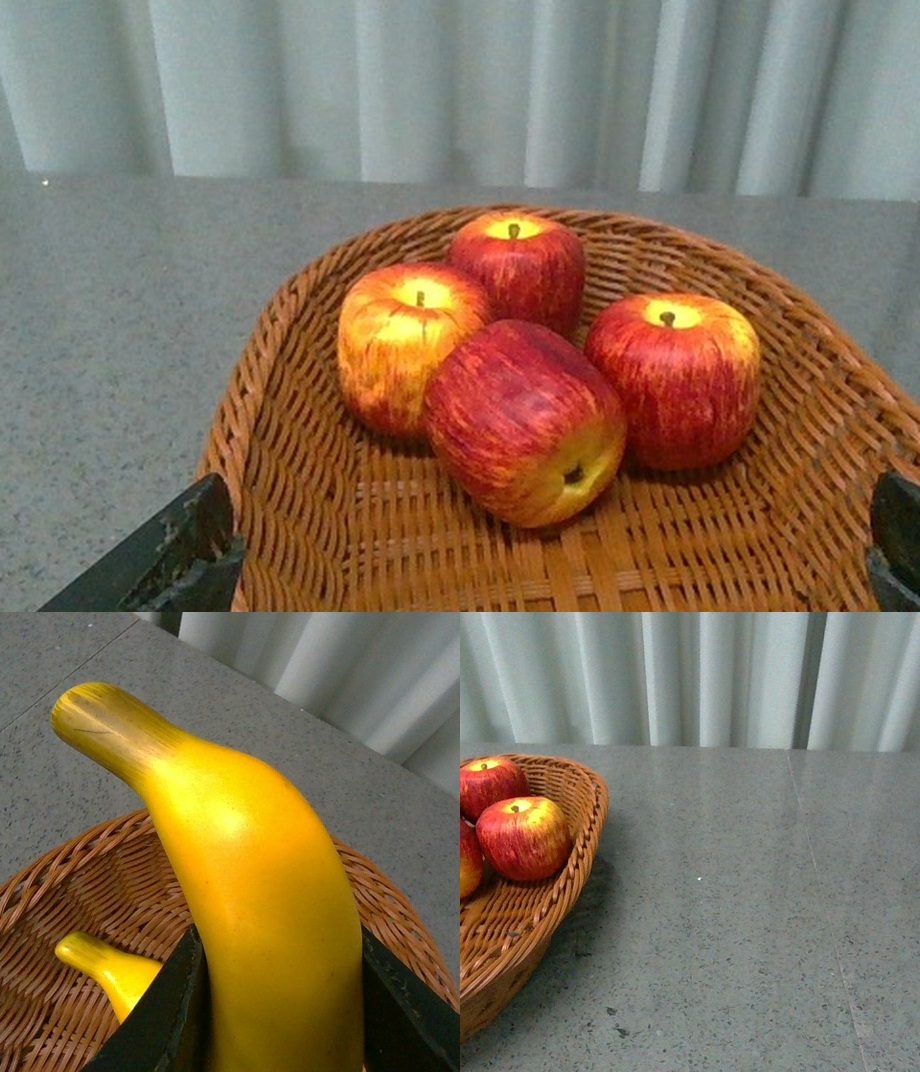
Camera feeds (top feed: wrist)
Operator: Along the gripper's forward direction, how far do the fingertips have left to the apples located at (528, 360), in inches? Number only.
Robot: 5.9
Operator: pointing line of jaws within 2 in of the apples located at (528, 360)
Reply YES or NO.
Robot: NO
